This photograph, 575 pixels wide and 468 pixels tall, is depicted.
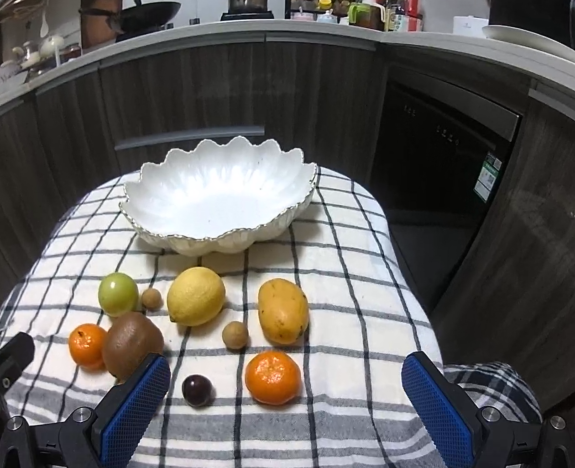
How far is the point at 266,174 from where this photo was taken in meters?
0.48

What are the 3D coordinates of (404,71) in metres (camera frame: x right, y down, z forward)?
(0.336, -0.489, 0.681)

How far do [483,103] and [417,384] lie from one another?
1.738 feet

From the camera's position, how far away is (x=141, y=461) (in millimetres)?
151

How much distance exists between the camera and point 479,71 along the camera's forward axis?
0.38 meters

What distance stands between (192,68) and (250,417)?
0.96 m

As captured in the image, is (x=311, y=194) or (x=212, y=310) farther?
(x=311, y=194)

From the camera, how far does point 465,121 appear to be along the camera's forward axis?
0.45m

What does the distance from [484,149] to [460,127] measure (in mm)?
90

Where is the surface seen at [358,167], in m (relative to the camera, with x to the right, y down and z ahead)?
(0.273, -0.263, 1.049)

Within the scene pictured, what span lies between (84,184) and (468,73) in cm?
136.6

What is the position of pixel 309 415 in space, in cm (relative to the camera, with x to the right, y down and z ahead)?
(1.9, 15.1, 20.1)

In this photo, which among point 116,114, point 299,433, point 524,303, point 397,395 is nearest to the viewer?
point 299,433

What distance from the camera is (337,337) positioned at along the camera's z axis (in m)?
0.27

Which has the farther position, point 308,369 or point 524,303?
point 524,303

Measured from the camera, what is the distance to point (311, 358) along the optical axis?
0.811 ft

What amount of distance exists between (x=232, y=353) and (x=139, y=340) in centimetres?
9.0

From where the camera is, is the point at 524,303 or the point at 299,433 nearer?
the point at 299,433

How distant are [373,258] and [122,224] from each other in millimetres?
393

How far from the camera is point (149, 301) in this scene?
27.6 centimetres

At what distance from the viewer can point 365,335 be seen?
0.879 ft

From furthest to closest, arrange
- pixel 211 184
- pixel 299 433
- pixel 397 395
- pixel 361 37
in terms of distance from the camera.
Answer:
pixel 361 37, pixel 211 184, pixel 397 395, pixel 299 433

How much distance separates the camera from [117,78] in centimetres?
75.1
